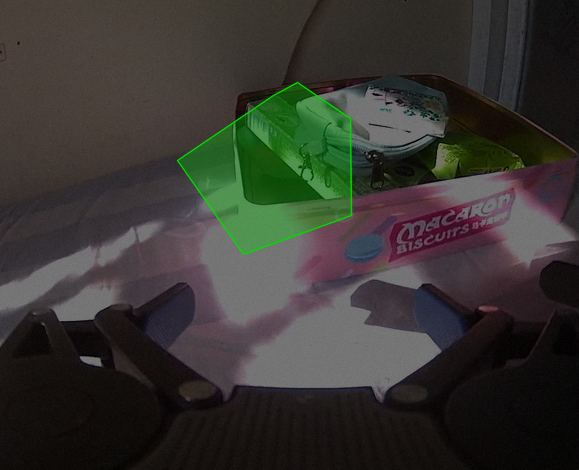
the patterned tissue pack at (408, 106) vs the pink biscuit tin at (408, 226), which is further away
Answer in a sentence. The more distant is the patterned tissue pack.
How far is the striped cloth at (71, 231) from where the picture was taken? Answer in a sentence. The camera is 13.7 inches from the striped cloth at (71, 231).
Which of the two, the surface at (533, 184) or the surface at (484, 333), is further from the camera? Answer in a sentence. That's the surface at (533, 184).
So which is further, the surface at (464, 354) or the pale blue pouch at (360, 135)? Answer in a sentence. The pale blue pouch at (360, 135) lies farther out.
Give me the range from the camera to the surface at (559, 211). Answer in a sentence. The camera is 10.3 inches from the surface at (559, 211).
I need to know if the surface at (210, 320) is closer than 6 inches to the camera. No
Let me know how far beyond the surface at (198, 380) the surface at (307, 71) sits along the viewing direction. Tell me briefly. 15.8 inches behind.
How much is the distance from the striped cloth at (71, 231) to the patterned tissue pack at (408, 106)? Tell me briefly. 14.7 inches
